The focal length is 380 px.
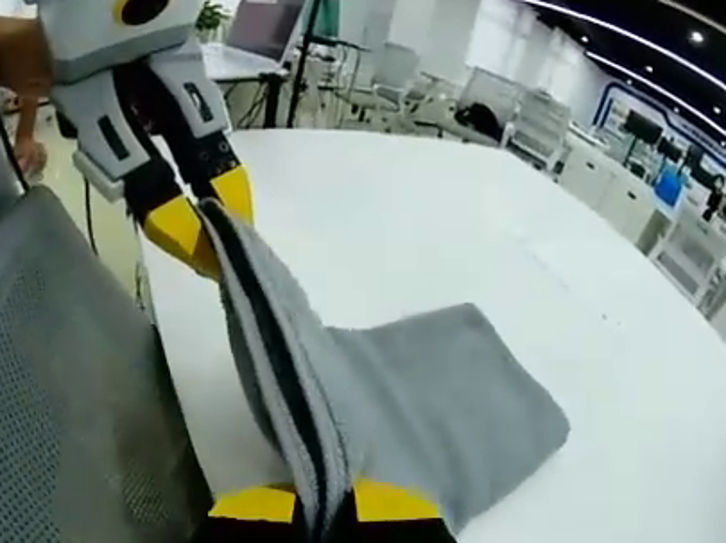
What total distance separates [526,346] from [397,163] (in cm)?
49.1

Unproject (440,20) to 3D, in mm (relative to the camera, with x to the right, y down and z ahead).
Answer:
(982, -2929, 3665)

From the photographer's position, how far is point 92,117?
0.462ft

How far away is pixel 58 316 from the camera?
170 millimetres

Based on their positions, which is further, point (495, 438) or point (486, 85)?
point (486, 85)

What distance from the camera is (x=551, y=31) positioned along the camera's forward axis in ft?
16.308

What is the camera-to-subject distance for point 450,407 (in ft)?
1.023

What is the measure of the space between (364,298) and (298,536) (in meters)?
0.335

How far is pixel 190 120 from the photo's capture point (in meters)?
0.176

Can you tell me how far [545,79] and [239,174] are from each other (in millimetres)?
7152

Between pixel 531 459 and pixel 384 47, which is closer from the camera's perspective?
pixel 531 459

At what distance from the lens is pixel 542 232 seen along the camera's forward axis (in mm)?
722

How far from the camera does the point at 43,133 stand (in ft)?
8.149

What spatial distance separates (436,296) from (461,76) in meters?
4.793

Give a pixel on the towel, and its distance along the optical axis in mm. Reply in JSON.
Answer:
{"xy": [438, 405], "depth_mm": 309}

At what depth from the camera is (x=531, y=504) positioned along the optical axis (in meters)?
0.255

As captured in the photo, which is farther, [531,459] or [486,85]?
[486,85]

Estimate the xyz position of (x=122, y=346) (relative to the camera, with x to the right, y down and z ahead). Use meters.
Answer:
(-0.173, 0.052, 0.232)
